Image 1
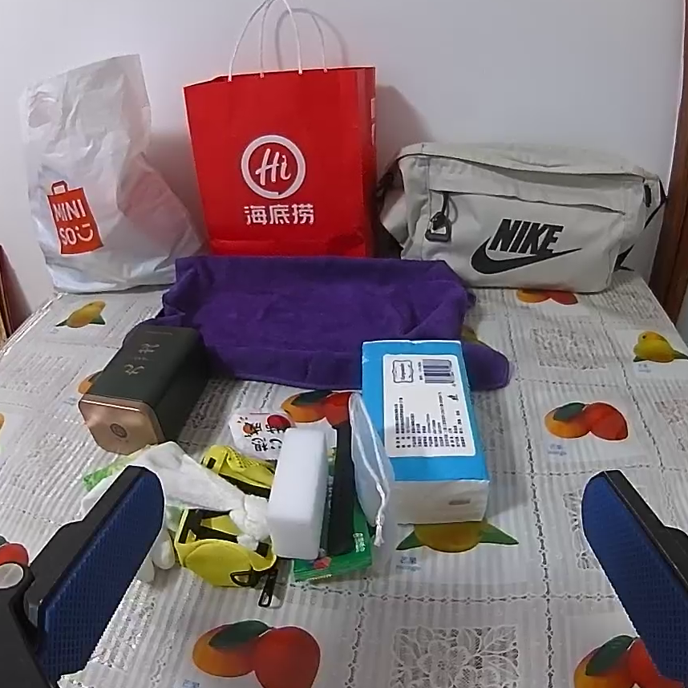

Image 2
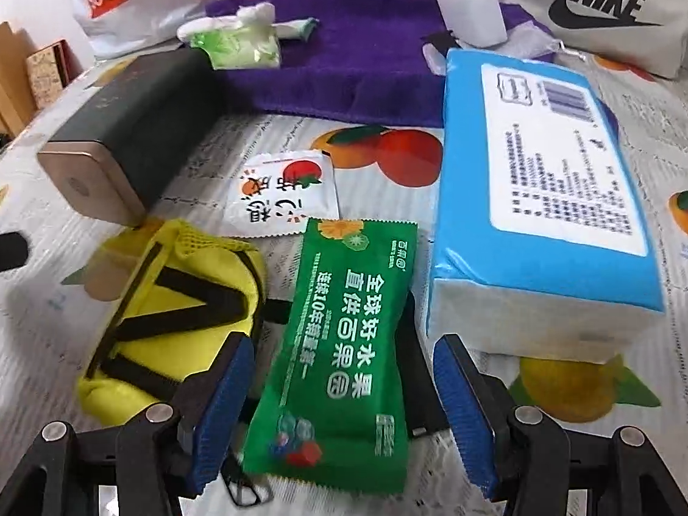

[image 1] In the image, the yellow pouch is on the left.
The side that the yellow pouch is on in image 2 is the left.
